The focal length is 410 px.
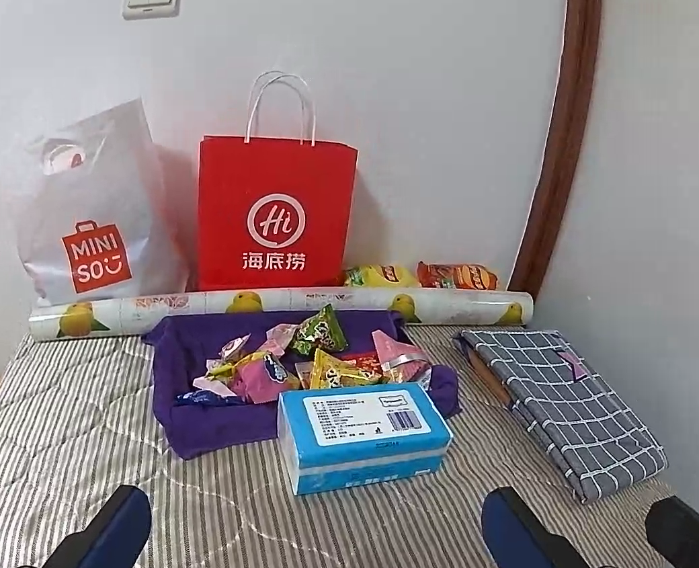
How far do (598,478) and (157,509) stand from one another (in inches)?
18.69

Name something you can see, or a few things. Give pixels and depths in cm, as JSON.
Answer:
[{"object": "snacks", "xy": [333, 370], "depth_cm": 44.4}, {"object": "blue tissue pack", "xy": [363, 438], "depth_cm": 34.9}, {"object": "purple tray", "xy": [202, 425], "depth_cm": 36.7}]

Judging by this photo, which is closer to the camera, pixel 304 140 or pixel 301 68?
pixel 301 68

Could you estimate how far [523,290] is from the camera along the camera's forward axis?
91.4cm

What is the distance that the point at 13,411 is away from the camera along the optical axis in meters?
0.356

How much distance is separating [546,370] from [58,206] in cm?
74.6

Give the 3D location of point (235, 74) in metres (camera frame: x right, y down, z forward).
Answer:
(-0.169, -0.344, 0.586)

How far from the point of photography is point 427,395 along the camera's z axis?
424 millimetres

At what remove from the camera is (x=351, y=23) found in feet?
1.966

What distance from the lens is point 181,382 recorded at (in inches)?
16.87

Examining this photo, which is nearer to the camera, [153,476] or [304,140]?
[153,476]

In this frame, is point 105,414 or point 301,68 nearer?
point 105,414

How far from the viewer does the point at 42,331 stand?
47.0 centimetres

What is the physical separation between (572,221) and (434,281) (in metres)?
0.350

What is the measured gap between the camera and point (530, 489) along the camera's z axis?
385mm

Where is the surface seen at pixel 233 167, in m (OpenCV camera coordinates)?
(-0.156, -0.168, 0.547)

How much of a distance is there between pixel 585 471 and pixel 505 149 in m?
0.635

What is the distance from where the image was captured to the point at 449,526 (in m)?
0.330
